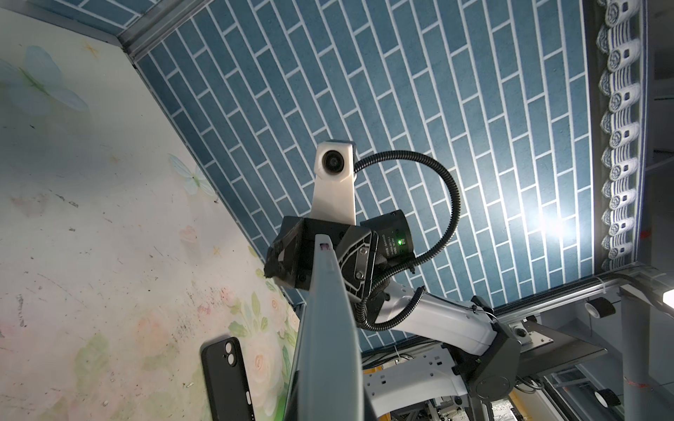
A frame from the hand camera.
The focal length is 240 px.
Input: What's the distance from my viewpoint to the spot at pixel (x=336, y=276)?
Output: Maybe 10.2 cm.
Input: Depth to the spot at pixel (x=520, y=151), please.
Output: It's roughly 55.9 cm from the lens.
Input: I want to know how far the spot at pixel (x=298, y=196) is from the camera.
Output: I'd say 62.6 cm.
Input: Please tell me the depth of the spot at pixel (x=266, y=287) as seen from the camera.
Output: Maybe 60.1 cm.
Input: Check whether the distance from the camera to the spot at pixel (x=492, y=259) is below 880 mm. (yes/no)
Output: Yes
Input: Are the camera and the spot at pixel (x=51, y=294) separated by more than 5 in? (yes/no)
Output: Yes
